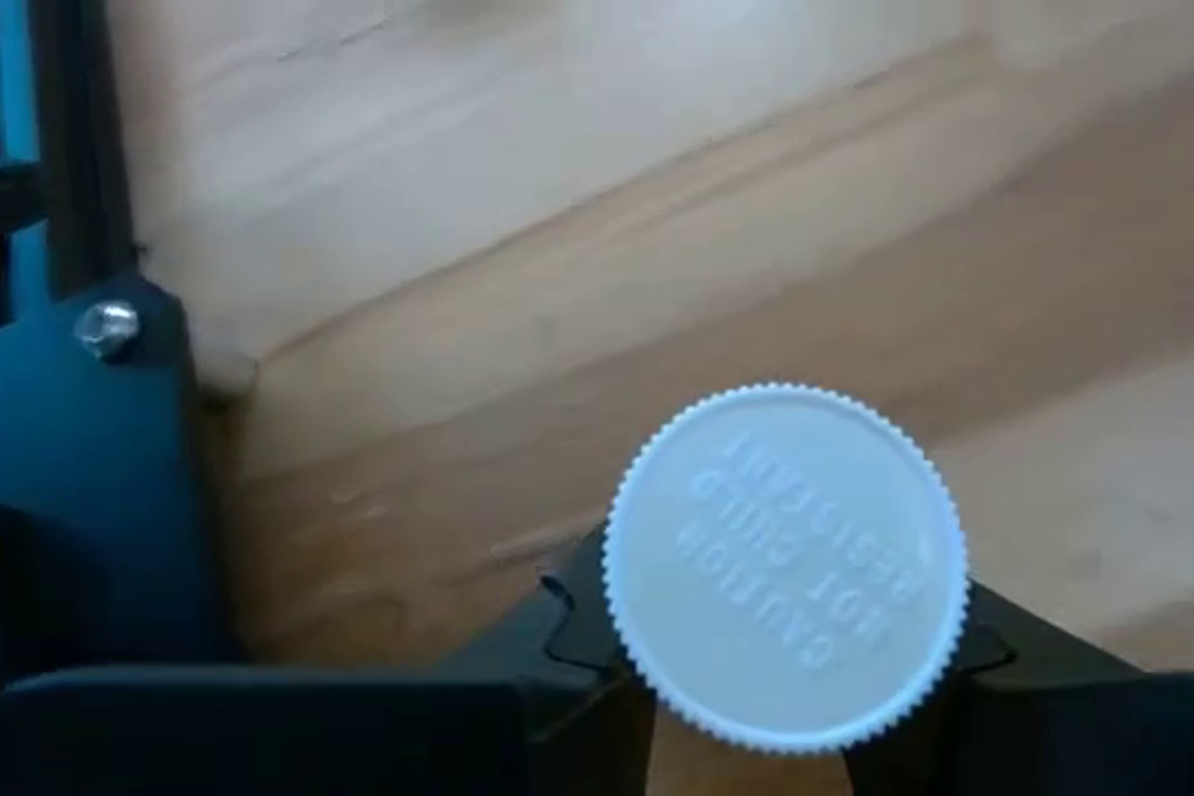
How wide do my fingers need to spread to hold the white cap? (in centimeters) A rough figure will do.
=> 3 centimetres
